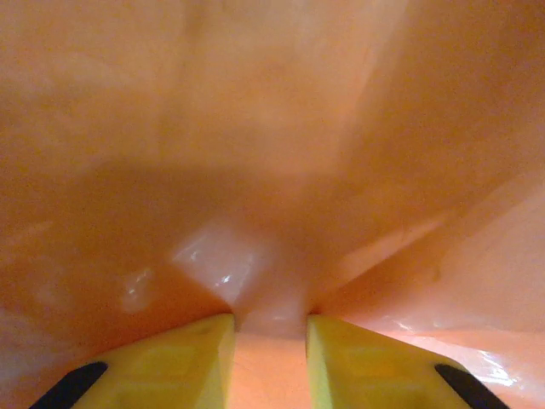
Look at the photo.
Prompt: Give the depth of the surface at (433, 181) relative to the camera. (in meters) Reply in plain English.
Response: From the viewpoint of this photo, the surface at (433, 181) is 0.073 m away.

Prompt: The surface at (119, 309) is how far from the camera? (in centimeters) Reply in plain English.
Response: Along the camera's viewing axis, the surface at (119, 309) is 8.3 cm out.

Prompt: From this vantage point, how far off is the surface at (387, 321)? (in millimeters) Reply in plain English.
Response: Seen from the camera, the surface at (387, 321) lies at a depth of 92 mm.

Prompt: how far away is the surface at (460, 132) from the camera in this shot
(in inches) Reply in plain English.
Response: From where the picture was taken, the surface at (460, 132) is about 2.6 in away.

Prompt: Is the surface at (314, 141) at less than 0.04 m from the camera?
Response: No.

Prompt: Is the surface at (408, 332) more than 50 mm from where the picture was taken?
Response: Yes.

